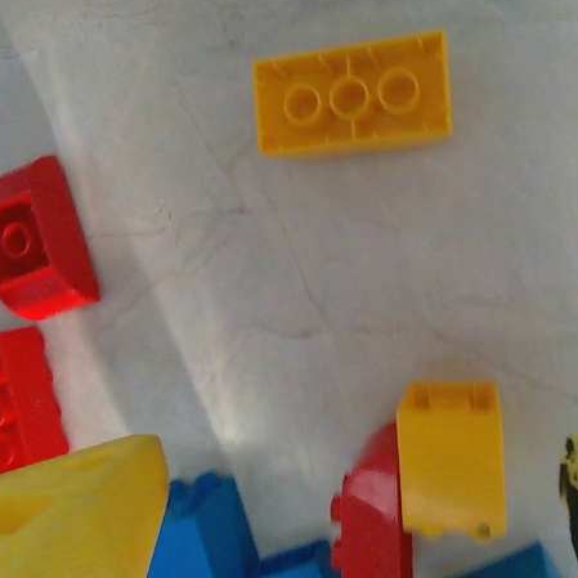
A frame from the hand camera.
The separation between the fingertips and the yellow brick near (376, 95) measures twelve centimetres.
Relative to the gripper, the blue brick near (204, 540) is on the left.
The in-plane displacement between the gripper axis and the red lego near (23, 216) amounts to thirteen centimetres to the left and zero centimetres up.
To aim directly at the blue brick near (204, 540), the end effector must shift, in its own camera frame, down.
